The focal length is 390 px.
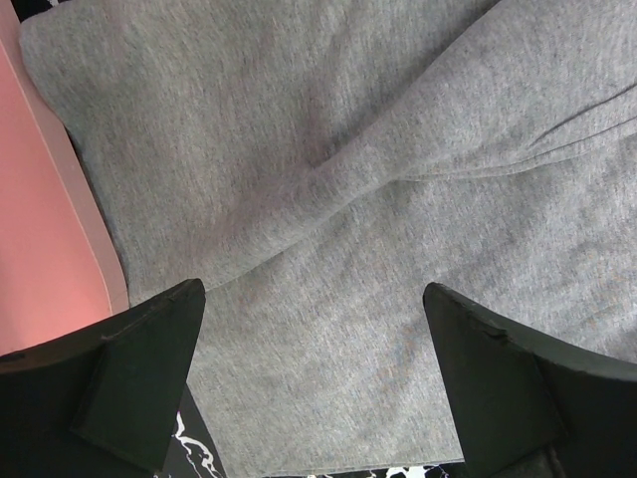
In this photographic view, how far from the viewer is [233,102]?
185 millimetres

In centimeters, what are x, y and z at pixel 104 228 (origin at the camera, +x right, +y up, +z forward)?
(-11.1, 0.7, 19.8)

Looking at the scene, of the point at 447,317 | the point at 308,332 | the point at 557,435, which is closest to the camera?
the point at 557,435

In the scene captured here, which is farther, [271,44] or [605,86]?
[271,44]

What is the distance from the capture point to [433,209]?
0.615 feet

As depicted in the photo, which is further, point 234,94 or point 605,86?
point 234,94

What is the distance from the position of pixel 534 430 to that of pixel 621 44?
14.4cm

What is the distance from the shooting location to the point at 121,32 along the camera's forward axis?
0.168 metres

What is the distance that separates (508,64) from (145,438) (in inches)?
6.48

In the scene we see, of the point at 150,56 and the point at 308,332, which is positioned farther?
the point at 308,332

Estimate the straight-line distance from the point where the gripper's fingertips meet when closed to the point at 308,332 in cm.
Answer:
7.8

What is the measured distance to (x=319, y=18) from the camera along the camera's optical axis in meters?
0.167

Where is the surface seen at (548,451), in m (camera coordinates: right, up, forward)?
(0.043, -0.039, 0.072)

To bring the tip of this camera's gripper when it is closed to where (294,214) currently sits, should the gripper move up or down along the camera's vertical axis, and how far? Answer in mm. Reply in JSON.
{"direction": "up", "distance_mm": 32}

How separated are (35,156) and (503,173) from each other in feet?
0.701

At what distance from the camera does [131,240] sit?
20.6 centimetres

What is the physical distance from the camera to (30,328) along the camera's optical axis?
0.211 metres

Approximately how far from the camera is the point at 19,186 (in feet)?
0.600

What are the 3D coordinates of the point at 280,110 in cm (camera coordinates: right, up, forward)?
(-1.9, 6.3, 18.3)

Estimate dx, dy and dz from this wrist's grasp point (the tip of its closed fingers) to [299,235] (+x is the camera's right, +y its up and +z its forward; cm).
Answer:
(-0.8, 2.3, 3.6)

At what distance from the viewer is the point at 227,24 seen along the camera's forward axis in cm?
17.2

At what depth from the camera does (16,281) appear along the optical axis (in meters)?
0.202

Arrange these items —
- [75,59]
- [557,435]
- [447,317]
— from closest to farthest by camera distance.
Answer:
[557,435]
[447,317]
[75,59]

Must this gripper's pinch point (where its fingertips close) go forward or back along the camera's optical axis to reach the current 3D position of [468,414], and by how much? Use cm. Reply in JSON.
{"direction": "back", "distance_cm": 4.0}

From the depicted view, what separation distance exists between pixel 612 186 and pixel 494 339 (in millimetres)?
126

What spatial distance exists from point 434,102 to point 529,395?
106 mm

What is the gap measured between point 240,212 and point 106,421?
12.5cm
